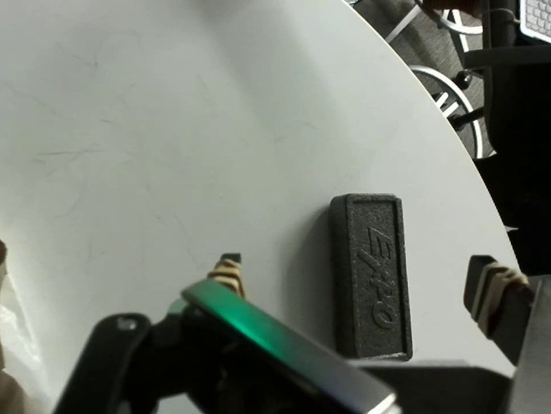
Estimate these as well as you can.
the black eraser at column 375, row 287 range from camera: 0.316 metres
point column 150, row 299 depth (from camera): 0.293 metres
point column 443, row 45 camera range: 1.715 metres
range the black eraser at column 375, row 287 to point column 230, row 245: 0.113 metres
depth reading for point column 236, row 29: 0.336 metres
